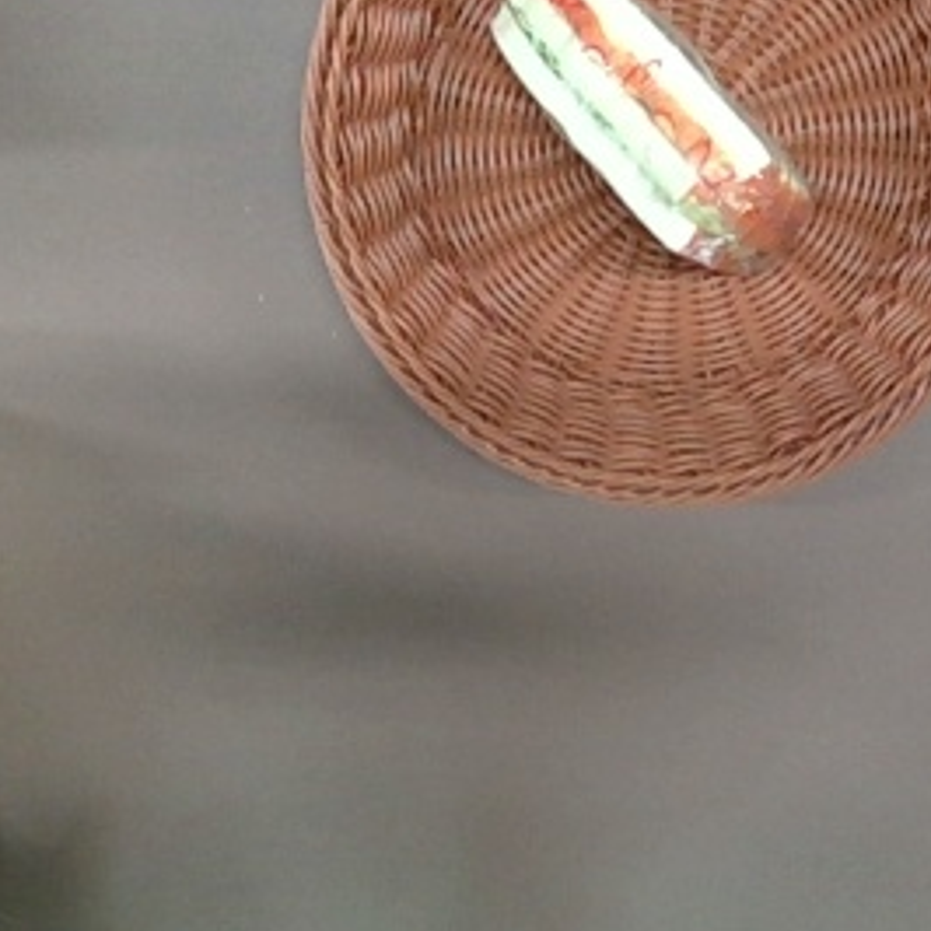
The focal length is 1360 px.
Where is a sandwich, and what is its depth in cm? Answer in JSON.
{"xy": [652, 103], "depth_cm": 47.8}
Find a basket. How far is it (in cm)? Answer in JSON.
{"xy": [442, 267], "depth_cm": 58.6}
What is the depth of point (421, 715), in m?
0.675
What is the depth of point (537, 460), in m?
0.576
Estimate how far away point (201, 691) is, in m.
0.671
